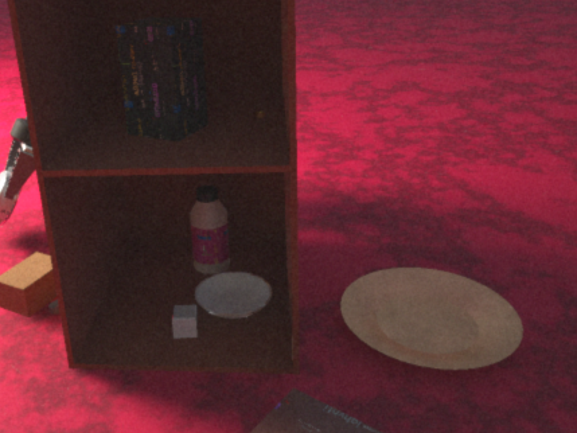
**Which of these two is further from the camera: the bowl at (x=233, y=295), pixel (x=457, y=244)?**
Out of the bowl at (x=233, y=295) and pixel (x=457, y=244), the one further from the camera is pixel (x=457, y=244).

**Tell me how far into the scene the plate at (x=432, y=318) sits, measured from the camera. Report lengths in metres.**
The camera is separated from the plate at (x=432, y=318) by 0.777 m.

**camera to the cube at (x=184, y=322) distance pls
Report lengths in metres.**
The cube at (x=184, y=322) has a depth from the camera of 0.714 m.

**Give the depth of pixel (x=404, y=288) relative to the camera. Report lengths in metres.**
Pixel (x=404, y=288) is at a depth of 0.826 m.

**Please determine how far apart the bowl at (x=233, y=295) and pixel (x=215, y=288) are. Report lengths in metres.**
Measured point to point, the bowl at (x=233, y=295) and pixel (x=215, y=288) are 0.025 m apart.

**Pixel (x=495, y=289) is how far from the camera? Report lengths in metres.**
The depth at pixel (x=495, y=289) is 0.842 m.

**Based on this photo, what's the distance between the plate at (x=432, y=318) and pixel (x=203, y=205)? Report lengths in metres.**
Going straight from the plate at (x=432, y=318) to pixel (x=203, y=205) covers 0.316 m.

